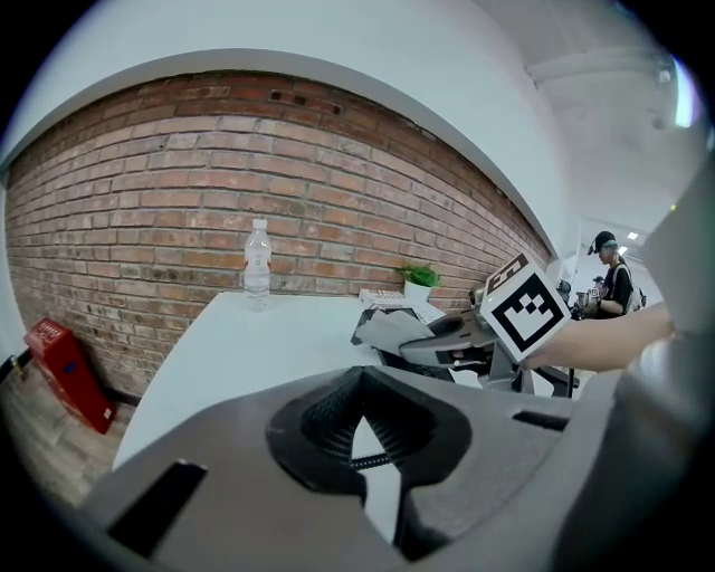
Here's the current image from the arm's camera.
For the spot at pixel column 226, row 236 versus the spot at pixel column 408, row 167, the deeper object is the spot at pixel column 408, row 167.
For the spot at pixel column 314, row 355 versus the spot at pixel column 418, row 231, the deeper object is the spot at pixel column 418, row 231.
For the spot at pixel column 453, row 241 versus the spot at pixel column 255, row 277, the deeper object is the spot at pixel column 453, row 241.
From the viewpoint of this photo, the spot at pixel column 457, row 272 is 82.2 centimeters away.
